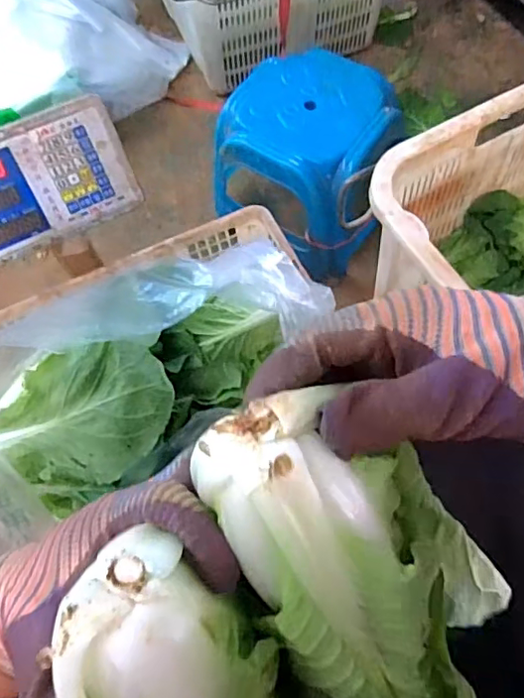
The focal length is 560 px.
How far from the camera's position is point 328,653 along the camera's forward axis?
0.759ft

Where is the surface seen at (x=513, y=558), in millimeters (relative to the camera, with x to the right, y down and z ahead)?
(193, 159, 449)

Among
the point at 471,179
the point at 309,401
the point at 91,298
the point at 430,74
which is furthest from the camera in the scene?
the point at 430,74

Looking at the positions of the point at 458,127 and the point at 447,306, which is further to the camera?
the point at 458,127

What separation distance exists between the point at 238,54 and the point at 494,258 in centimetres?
64.8

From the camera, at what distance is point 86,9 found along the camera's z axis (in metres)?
1.144

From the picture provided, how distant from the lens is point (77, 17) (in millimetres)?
1078

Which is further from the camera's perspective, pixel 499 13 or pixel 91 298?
pixel 499 13

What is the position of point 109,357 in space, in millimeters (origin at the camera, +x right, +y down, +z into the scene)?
(-163, 7, 608)

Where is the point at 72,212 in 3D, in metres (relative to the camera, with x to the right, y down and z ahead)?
(-0.243, -0.177, 0.712)

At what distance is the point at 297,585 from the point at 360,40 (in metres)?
1.205

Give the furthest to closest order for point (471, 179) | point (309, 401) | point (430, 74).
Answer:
point (430, 74)
point (471, 179)
point (309, 401)

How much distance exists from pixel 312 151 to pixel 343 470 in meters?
0.688

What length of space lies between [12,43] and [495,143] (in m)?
0.910

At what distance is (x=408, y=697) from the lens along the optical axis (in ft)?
0.808

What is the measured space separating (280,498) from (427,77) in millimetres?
1209

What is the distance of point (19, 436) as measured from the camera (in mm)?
621

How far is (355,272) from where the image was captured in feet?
3.334

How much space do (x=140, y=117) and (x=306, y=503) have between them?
1101 millimetres

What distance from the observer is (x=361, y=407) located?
0.703 feet

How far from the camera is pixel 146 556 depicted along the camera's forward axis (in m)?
0.205

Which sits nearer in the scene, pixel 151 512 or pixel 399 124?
pixel 151 512

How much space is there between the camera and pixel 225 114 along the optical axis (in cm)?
86.1
